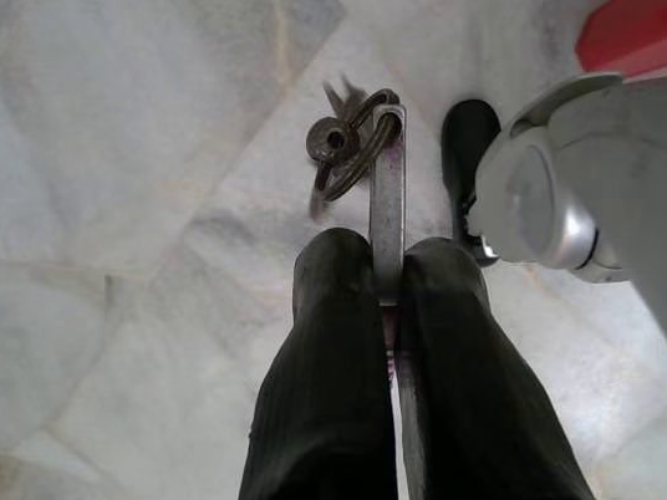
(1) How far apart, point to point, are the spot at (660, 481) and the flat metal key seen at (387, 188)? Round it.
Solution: approximately 31 inches
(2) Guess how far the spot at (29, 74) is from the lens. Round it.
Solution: approximately 26 inches
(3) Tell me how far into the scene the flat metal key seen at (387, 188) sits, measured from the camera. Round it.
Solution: approximately 3 inches
